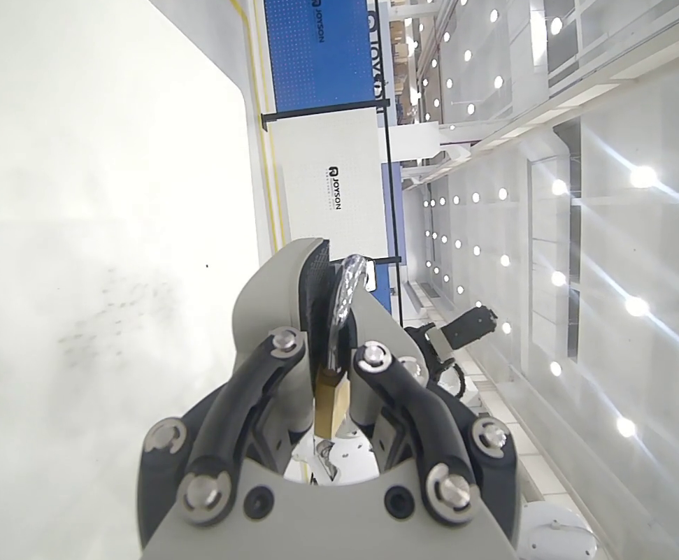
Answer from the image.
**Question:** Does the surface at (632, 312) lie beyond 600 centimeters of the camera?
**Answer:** No.

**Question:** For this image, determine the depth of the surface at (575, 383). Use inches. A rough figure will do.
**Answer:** Around 182 inches.

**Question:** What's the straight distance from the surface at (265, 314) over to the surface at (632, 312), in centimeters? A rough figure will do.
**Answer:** Around 503 centimeters.

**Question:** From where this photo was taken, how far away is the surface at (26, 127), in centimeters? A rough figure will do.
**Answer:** Around 21 centimeters.

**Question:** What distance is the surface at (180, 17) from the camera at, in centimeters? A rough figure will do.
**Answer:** Around 158 centimeters.

